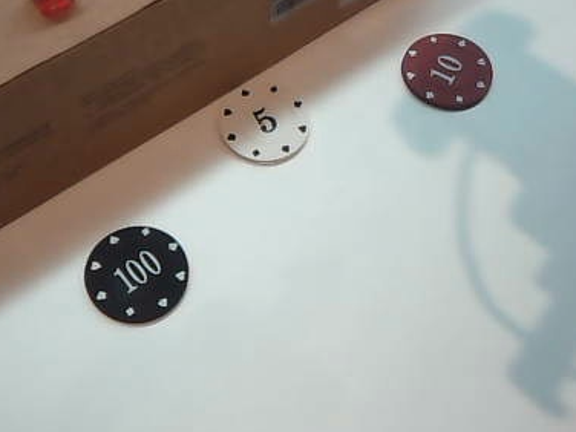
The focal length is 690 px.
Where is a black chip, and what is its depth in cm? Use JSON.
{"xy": [135, 273], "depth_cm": 25.8}
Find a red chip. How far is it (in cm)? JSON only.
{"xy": [445, 72], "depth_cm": 30.0}
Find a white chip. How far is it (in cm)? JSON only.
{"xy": [264, 124], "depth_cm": 28.7}
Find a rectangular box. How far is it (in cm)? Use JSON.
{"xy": [17, 45], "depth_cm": 21.9}
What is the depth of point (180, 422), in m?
0.237
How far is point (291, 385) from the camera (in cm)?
24.3
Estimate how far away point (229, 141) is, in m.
0.283
